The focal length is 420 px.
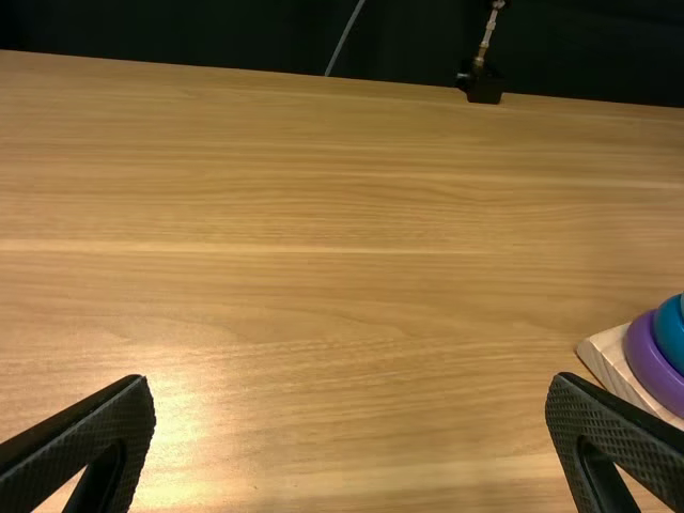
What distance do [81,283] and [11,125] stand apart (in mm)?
235

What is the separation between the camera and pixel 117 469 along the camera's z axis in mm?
69

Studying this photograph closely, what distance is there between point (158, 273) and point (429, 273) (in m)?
0.19

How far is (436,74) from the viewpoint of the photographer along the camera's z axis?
68.5 centimetres

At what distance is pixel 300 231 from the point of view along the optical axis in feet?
1.07

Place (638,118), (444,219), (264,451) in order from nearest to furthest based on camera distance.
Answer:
(264,451) < (444,219) < (638,118)

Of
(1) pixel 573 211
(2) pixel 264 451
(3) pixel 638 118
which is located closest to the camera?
(2) pixel 264 451

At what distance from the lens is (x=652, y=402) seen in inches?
8.99

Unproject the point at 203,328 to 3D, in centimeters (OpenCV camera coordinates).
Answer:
(-8.5, 4.4, 25.0)

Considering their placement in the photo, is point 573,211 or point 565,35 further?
point 565,35

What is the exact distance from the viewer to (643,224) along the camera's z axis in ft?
1.30

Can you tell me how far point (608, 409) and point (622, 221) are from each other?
1.314ft

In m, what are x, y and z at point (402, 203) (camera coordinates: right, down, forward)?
(0.050, -0.045, 0.371)

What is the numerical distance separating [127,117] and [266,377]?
0.34 m

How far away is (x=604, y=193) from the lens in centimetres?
43.1

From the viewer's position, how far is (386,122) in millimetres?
489

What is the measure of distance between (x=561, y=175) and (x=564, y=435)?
43.6cm

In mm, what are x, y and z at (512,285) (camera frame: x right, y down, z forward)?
(124, 23, 311)

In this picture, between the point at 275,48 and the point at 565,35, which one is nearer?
the point at 275,48

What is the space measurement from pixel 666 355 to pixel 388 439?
0.518 ft

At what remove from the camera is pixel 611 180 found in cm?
45.6

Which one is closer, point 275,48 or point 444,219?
point 444,219

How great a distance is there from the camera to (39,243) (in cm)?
28.4
